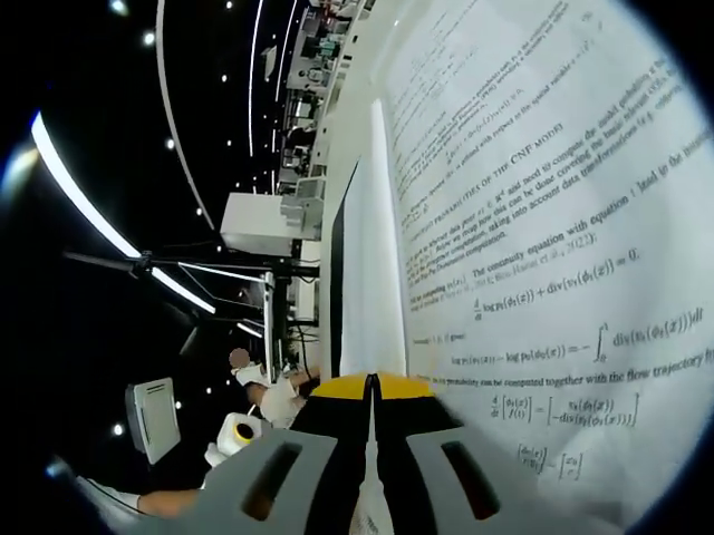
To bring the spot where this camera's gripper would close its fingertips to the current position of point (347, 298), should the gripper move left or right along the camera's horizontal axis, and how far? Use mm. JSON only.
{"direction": "left", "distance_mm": 26}

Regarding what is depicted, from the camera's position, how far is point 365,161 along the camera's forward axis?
0.769ft

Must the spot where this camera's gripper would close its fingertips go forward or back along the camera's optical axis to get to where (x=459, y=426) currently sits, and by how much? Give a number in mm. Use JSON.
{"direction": "back", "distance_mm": 63}

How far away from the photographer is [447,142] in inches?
3.25

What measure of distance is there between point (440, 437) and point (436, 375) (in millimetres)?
28

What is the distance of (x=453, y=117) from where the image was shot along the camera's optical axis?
0.08 m

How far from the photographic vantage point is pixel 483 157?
6.4 centimetres

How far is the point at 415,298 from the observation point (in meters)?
0.10

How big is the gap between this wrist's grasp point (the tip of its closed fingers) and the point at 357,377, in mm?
28

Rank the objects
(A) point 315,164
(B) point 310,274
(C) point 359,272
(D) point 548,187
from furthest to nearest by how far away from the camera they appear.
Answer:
(A) point 315,164, (B) point 310,274, (C) point 359,272, (D) point 548,187

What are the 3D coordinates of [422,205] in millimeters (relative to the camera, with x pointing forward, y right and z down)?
(103, 25, -31)

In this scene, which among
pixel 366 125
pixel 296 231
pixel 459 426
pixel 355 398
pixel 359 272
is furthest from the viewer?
pixel 296 231

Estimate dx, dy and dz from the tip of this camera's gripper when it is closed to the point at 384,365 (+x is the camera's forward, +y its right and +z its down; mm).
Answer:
(9, 6, -6)

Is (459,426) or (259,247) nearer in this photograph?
(459,426)

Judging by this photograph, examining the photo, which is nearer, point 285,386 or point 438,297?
point 438,297

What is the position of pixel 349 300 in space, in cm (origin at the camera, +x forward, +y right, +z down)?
(25.8, -1.9, 3.1)

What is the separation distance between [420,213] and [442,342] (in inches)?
2.29

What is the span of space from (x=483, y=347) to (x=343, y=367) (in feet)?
0.78

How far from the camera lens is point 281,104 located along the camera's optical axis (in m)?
4.64

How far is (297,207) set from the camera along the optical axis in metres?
3.52

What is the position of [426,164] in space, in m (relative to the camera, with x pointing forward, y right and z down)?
(0.099, 0.028, -0.050)

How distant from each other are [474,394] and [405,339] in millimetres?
53

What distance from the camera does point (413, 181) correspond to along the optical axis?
11.2 centimetres

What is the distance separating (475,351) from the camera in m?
0.06

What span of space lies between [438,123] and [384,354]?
12.8cm

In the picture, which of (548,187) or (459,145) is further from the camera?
(459,145)

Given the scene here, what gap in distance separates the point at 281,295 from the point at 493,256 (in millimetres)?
577
